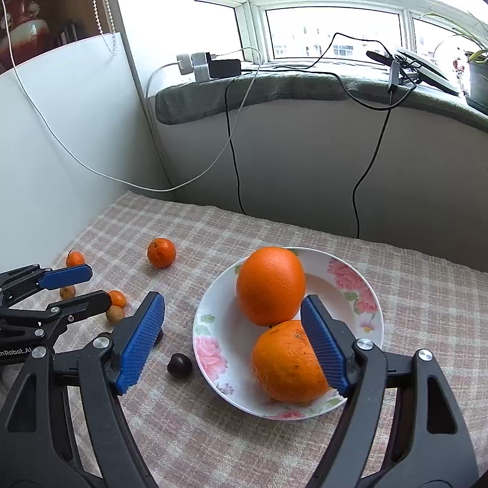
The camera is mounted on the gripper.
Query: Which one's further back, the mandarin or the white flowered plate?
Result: The mandarin is the more distant one.
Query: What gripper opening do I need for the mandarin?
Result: 4.1 centimetres or so.
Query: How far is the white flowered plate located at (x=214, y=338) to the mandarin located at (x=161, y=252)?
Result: About 14.4 centimetres.
